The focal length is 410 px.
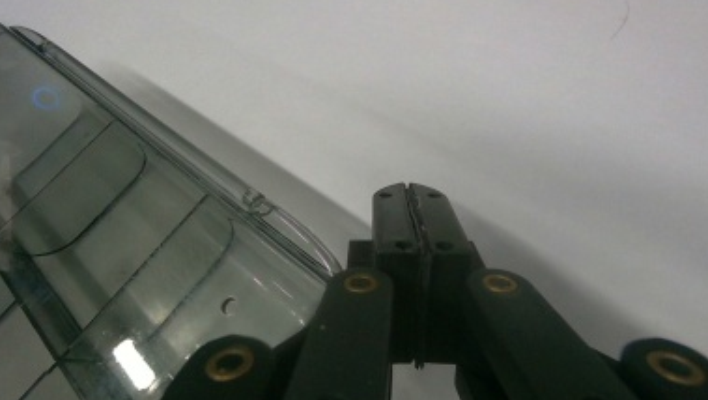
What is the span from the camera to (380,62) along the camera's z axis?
0.17 metres

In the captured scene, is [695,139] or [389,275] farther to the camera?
[695,139]

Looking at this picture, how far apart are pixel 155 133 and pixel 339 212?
0.317 ft

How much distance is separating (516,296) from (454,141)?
0.08 m

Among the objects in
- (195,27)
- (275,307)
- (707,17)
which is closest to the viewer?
(275,307)

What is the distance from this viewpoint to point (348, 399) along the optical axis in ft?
0.16

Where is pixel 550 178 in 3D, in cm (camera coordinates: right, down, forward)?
(6.3, -0.7, 12.7)

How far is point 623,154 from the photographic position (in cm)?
12.5

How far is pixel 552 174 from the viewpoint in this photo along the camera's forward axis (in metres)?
0.13

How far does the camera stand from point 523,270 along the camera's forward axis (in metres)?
0.12

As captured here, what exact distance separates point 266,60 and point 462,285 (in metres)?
0.15

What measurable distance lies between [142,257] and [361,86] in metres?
0.10

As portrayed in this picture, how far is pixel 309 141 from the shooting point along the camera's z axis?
15.9 cm

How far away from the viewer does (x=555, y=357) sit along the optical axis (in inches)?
2.13

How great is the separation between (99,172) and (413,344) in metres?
0.16

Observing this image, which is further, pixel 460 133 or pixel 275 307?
pixel 460 133

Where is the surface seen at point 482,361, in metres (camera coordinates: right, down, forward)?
(0.022, 0.027, 0.067)

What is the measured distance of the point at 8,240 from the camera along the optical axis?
0.17m

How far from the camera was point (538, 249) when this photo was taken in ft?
0.39

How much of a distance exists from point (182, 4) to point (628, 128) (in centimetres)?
22.4

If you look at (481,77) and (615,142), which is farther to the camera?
(481,77)

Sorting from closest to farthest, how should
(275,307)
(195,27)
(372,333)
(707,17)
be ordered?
(372,333), (275,307), (707,17), (195,27)

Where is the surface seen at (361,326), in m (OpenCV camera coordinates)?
(0.001, 0.019, 0.062)
